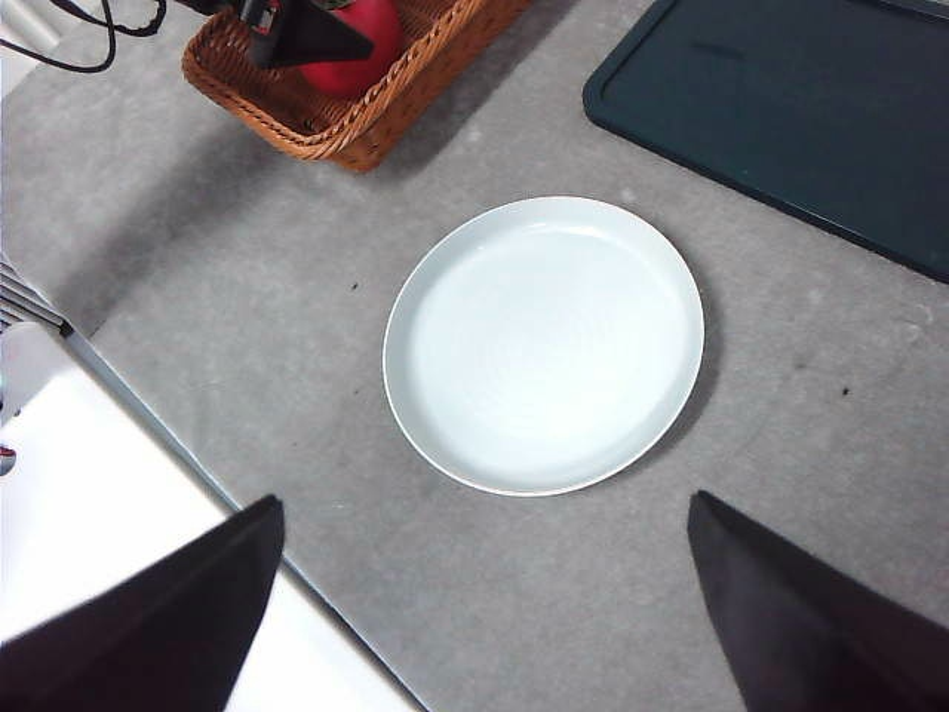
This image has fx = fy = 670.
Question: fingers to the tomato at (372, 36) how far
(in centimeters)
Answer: 43.3 cm

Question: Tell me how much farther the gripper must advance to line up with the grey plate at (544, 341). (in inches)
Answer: 10.4 in

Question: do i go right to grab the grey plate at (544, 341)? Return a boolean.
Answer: True

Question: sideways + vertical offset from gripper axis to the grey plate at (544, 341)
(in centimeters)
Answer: Right by 3.4 cm, down by 6.3 cm

